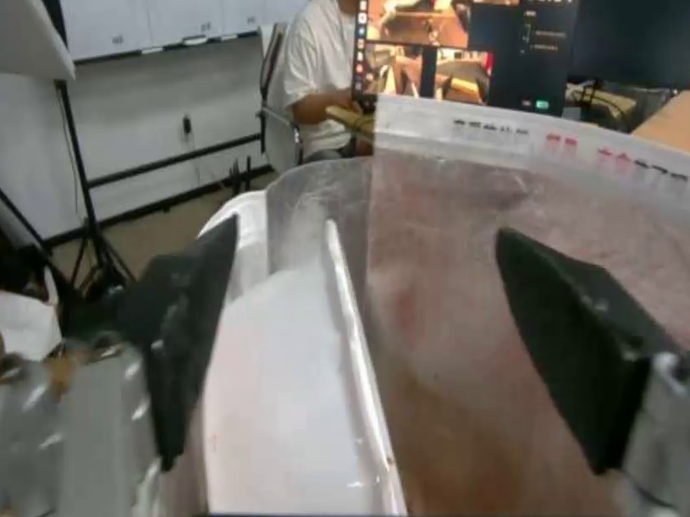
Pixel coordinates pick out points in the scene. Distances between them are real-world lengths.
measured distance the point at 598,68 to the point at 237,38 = 6.8 feet
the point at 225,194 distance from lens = 9.7 feet
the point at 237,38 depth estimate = 8.7 feet
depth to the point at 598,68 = 4.9 feet
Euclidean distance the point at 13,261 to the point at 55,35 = 4.0 feet
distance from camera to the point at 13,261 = 6.4 feet
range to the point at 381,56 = 4.0 feet
